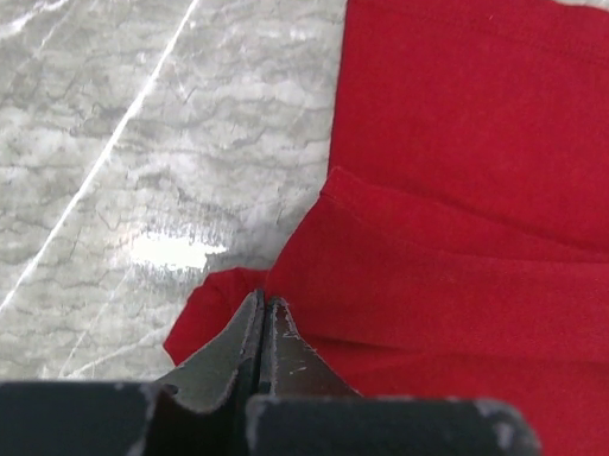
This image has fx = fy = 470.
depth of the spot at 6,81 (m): 0.19
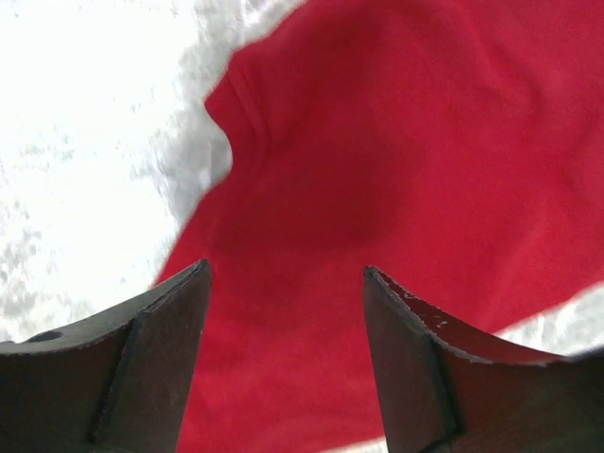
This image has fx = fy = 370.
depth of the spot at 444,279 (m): 0.23
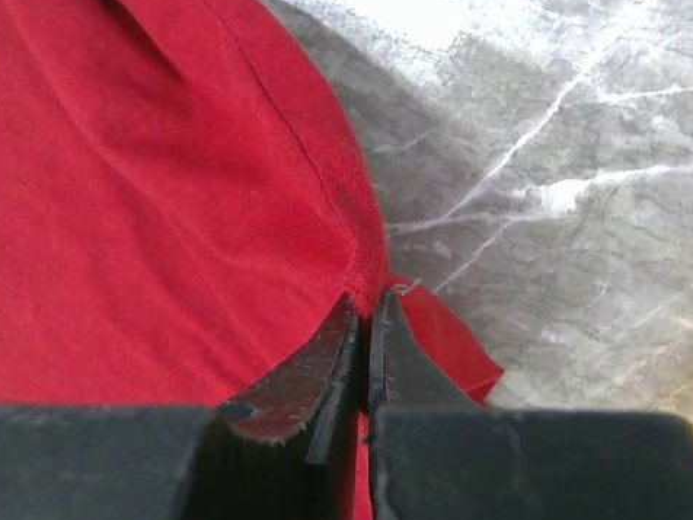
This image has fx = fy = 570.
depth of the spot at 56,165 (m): 0.30
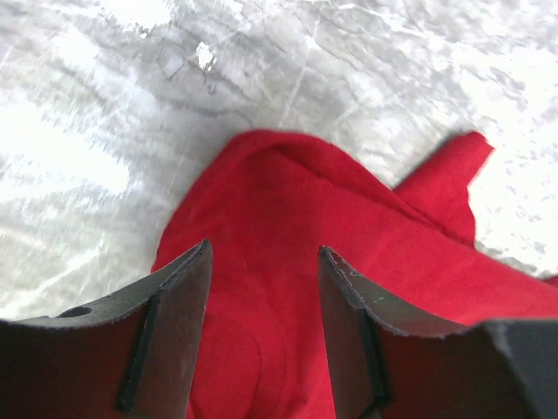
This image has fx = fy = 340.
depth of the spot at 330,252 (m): 0.13
